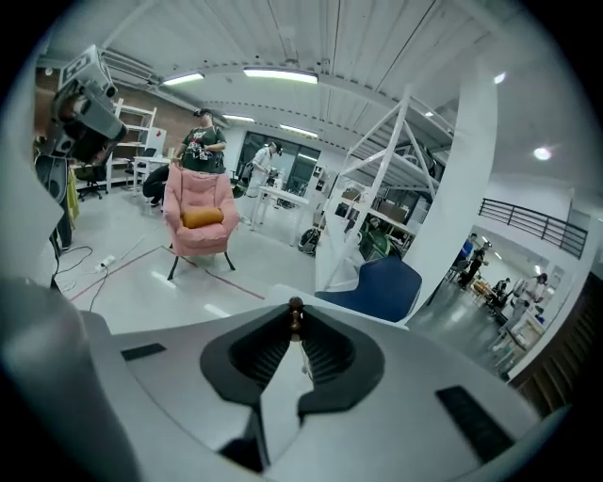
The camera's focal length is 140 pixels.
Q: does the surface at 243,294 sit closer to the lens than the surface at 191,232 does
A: No.
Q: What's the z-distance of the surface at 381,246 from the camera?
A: 1.12 m.
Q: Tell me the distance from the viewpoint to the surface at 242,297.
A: 1.20 m.
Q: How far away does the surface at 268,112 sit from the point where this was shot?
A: 3.74 m.
